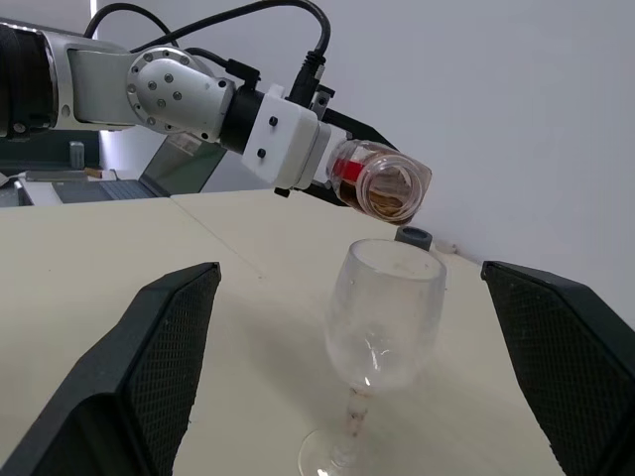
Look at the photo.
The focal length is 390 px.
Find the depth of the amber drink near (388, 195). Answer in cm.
23.8 cm.

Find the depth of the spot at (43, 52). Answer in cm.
23.3 cm.

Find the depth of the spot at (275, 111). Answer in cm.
22.2 cm.

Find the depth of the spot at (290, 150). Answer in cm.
21.6 cm.

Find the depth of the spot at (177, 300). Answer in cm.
7.4 cm.

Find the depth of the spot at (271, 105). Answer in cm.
22.4 cm.

